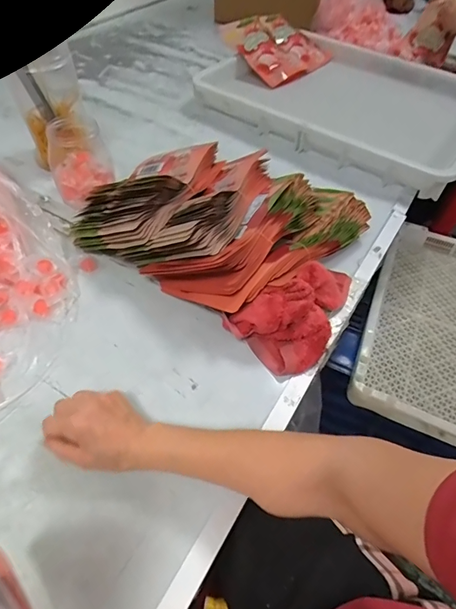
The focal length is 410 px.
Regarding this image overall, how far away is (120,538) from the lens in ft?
1.356

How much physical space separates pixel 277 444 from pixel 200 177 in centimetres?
46.1

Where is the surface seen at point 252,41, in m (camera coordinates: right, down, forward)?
(0.061, -0.652, 1.009)

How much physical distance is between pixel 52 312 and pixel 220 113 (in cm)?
63.5

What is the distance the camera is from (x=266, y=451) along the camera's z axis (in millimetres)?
385

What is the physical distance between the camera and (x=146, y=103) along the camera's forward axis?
0.963 metres

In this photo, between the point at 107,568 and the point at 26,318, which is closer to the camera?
the point at 107,568

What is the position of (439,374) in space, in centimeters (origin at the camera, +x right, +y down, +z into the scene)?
(40.7, 13.5, 78.4)

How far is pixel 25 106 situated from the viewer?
0.733 m

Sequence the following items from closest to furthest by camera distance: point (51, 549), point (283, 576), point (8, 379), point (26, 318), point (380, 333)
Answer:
1. point (51, 549)
2. point (283, 576)
3. point (8, 379)
4. point (26, 318)
5. point (380, 333)

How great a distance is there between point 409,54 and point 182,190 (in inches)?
35.21

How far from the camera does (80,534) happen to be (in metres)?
0.409

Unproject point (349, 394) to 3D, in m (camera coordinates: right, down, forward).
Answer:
(0.220, 0.162, 0.736)

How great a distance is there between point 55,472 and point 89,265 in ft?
1.019

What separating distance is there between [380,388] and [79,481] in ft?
1.813

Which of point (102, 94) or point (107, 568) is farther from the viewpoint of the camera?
point (102, 94)

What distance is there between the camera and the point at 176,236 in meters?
0.547

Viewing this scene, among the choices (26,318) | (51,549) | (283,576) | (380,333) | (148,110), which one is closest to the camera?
(51,549)

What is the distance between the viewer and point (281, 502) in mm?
374

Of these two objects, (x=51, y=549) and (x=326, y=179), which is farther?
(x=326, y=179)

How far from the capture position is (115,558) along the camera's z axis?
15.92 inches

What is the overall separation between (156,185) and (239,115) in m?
0.428

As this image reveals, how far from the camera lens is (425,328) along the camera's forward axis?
33.26 inches
